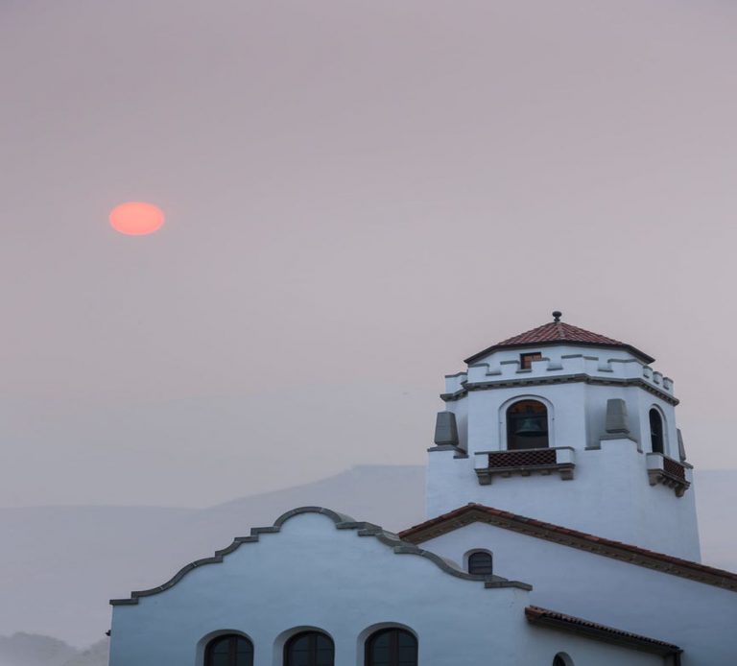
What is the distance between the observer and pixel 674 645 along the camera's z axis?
31.3 m

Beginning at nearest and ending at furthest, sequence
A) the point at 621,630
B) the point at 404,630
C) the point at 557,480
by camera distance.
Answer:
the point at 404,630 < the point at 621,630 < the point at 557,480

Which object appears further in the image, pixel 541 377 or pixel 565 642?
pixel 541 377

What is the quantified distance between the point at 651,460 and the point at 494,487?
5500 millimetres

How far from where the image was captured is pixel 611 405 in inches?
1475

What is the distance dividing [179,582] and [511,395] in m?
15.1

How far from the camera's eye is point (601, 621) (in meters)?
32.0

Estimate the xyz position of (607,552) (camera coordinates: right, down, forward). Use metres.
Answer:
(7.25, 6.64, 32.72)

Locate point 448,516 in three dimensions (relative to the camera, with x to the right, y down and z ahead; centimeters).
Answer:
(259, 594, 3491)

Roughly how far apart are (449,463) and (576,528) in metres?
5.19

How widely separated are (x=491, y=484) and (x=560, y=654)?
1113cm

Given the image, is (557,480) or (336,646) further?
(557,480)

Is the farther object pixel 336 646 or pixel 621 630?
pixel 621 630

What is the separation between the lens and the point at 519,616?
25.3 meters

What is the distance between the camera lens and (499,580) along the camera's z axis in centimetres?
2558

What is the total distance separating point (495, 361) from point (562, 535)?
862 cm

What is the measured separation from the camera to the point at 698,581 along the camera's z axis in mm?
31641

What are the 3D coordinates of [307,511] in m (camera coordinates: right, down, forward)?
(-1.56, 4.59, 27.73)

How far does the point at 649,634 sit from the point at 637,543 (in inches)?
174

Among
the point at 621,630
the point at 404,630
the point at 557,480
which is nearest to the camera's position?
the point at 404,630

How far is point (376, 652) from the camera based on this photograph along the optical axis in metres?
26.3

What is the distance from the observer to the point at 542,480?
37094mm

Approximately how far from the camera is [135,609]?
28156mm
